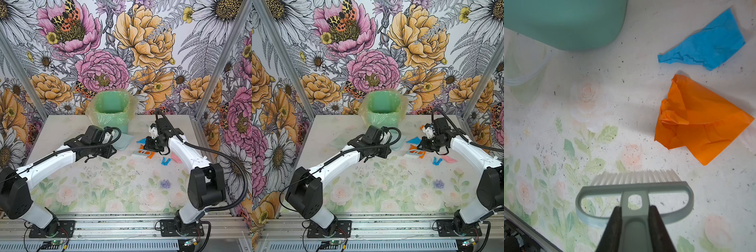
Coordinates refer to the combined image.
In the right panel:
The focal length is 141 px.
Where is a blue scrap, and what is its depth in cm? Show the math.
Position in the image: (706, 47)
Endpoints: (693, 34), (716, 67)
Size in pixels = sqrt((716 - 693)**2 + (67 - 34)**2) = 40 px
True size ~ 5.0 cm
Distance from the camera = focal length * true size / size in pixels = 141 * 5.0 / 40 = 17.6 cm
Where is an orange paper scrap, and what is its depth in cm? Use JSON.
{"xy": [699, 122], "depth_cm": 18.4}
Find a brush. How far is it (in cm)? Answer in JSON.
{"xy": [634, 185], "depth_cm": 11.6}
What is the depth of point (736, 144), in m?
0.18
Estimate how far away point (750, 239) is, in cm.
18.1
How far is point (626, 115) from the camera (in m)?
0.25
